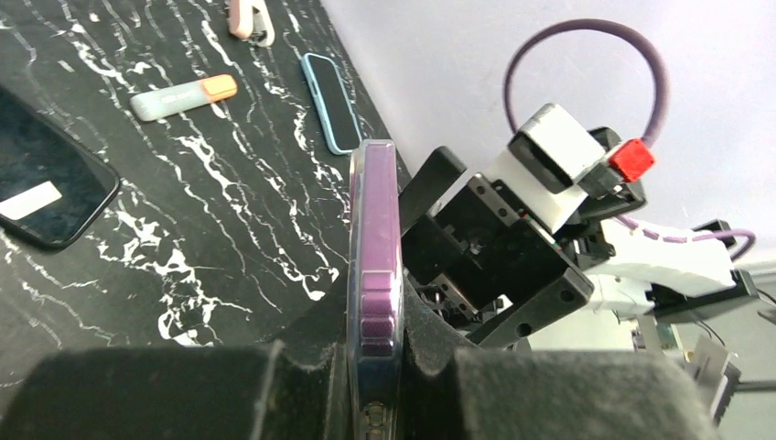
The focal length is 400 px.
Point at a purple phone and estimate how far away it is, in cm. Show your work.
Position in the image: (375, 279)
Edges: (349, 289), (402, 289)
Span in pixels = 402 - 349 = 53 px
Actual span: about 1.1 cm
Depth = focal length * actual span / span in pixels = 400 * 1.1 / 53 = 8.3 cm
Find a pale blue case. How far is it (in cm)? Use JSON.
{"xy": [308, 72], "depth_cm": 56.2}
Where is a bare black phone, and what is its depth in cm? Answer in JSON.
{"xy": [58, 181], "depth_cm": 26.9}
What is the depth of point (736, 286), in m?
0.416
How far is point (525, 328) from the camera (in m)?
0.244
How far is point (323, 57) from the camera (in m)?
0.599
